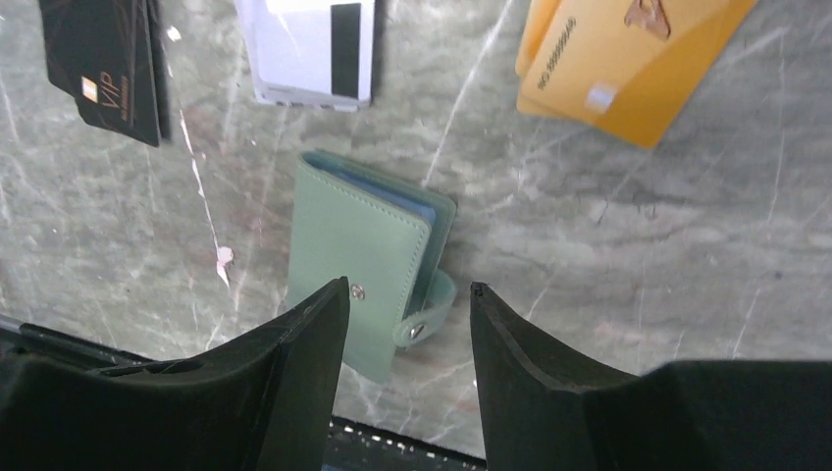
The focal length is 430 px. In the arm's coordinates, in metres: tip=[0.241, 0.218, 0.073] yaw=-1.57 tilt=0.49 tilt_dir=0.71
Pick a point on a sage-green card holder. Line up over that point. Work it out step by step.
Sage-green card holder: pixel (371, 223)
Going straight down, the gripper lands at: (455, 212)
Offset right in the image ≈ -0.032 m
Offset up in the image ≈ 0.001 m
Image right, in the arm's axes = (cos(yaw), sin(yaw)) = (cos(-1.57), sin(-1.57)) = (0.001, -1.000)
Image up, in the arm's axes = (-sin(yaw), cos(yaw)) = (1.000, 0.001)
Move = offset right × image right + offset up × image up = -0.032 × (0.001, -1.000) + 0.001 × (1.000, 0.001) = (0.001, 0.032) m
New position = tip + move = (0.241, 0.218) + (0.001, 0.032) = (0.242, 0.250) m
Distance to move = √(0.001² + 0.032²) = 0.032 m
Lined up to begin with (within 0.02 m)? 0.032 ≥ 0.02, so no
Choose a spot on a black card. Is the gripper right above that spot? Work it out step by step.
Black card: pixel (96, 31)
Going straight down, the gripper lands at: (455, 212)
Offset right in the image ≈ -0.181 m
Offset up in the image ≈ 0.076 m
Image right, in the arm's axes = (cos(yaw), sin(yaw)) = (cos(-1.57), sin(-1.57)) = (0.001, -1.000)
Image up, in the arm's axes = (-sin(yaw), cos(yaw)) = (1.000, 0.001)
Move = offset right × image right + offset up × image up = -0.181 × (0.001, -1.000) + 0.076 × (1.000, 0.001) = (0.076, 0.181) m
New position = tip + move = (0.241, 0.218) + (0.076, 0.181) = (0.317, 0.399) m
Distance to move = √(0.076² + 0.181²) = 0.196 m
Lined up (within 0.02 m)? 0.196 ≥ 0.02, so no
